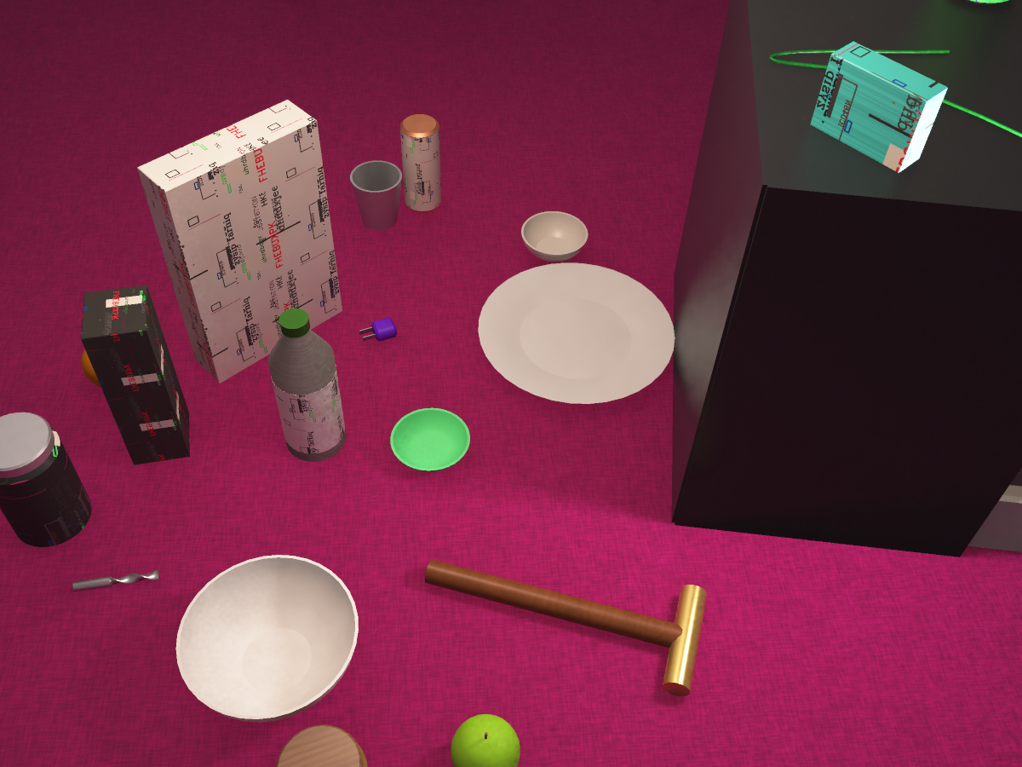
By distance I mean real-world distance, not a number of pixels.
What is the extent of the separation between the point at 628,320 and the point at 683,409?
0.23 m

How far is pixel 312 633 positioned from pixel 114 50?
3.856 feet

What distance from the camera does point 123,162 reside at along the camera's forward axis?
150.2 cm

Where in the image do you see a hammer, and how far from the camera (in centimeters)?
(594, 615), 100.3 centimeters

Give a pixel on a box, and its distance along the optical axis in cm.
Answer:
(245, 234), 111.1 cm

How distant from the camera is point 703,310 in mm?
1031

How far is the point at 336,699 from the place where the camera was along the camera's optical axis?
37.88 inches

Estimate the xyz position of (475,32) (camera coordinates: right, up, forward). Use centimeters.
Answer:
(-6.3, 62.0, 177.7)

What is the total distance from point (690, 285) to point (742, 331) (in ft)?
0.99

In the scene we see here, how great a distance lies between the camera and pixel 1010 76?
34.40 inches

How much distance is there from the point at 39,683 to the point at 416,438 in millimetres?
458

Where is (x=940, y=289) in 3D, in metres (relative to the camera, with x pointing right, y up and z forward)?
(0.348, 0.076, 0.814)

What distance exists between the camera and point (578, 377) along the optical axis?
4.067 feet

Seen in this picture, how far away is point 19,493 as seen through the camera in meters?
0.98

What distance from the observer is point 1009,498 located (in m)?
1.03

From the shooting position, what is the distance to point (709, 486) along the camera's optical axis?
41.14 inches

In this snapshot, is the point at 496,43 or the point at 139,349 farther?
the point at 496,43

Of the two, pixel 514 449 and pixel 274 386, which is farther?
pixel 514 449

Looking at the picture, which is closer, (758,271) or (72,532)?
(758,271)
